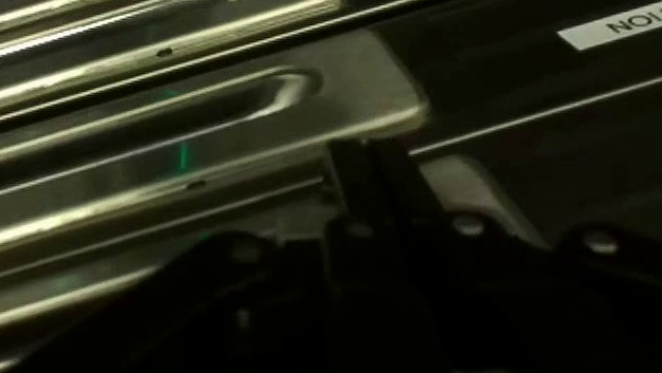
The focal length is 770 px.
distance from camera to the surface at (601, 192) (millimetres)? A rough figure will do. Tell me briefly.
Around 187 millimetres.
Tell me the distance from the viewpoint to the surface at (21, 310). I need it in millimetres. A rough figure will do. Tell me briefly.
Around 176 millimetres.
Find the distance between the surface at (322, 1) and the camera. I need it in millimetres. A rough figure will do. Tell me briefly.
The camera is 299 millimetres from the surface at (322, 1).
The surface at (213, 297) and the surface at (379, 113): which of them is farther from the lens? Tell me briefly.
The more distant is the surface at (379, 113).
how far away is the surface at (256, 171) from the camera in this shot
I need it in millimetres. A rough figure will do. Tell me briefly.
Around 209 millimetres.
